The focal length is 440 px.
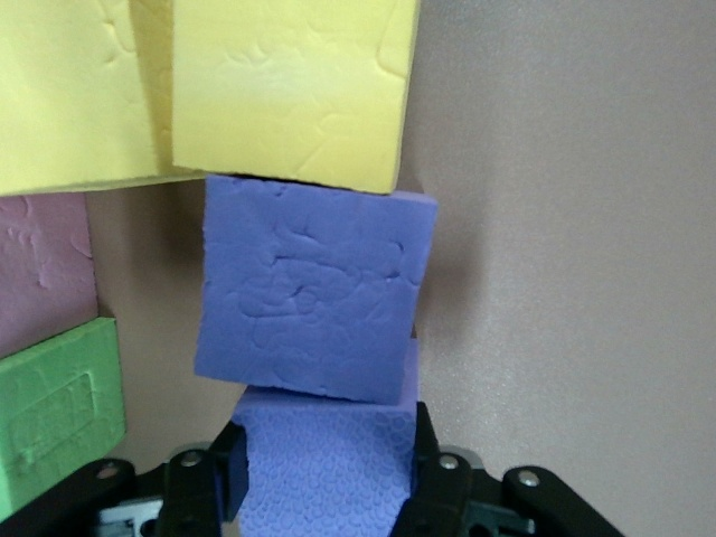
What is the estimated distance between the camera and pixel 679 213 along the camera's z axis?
158mm

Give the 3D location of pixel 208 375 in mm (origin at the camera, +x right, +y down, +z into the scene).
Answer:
(-44, 29, 125)

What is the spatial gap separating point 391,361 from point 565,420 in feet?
0.340

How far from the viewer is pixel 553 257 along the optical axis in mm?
166

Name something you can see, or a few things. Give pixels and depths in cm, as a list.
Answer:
- green block [56, 408]: 16.1 cm
- purple block [324, 476]: 13.5 cm
- pink block [39, 269]: 16.0 cm

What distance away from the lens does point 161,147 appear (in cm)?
11.7

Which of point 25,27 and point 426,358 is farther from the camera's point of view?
point 426,358

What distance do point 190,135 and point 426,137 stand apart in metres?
0.086

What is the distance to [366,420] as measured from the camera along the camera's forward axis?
0.129m

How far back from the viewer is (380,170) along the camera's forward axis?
109 millimetres

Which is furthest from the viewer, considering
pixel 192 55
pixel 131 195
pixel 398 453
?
pixel 131 195

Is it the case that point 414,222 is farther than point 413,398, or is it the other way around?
point 413,398

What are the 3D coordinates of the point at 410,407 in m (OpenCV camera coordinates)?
(0.015, 0.040, 0.130)

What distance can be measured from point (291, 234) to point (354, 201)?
19 mm

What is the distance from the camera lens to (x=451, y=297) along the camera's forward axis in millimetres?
173

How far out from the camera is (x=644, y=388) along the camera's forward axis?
0.570ft

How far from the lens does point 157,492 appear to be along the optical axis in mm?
107

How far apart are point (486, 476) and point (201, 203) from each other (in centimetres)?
14.2
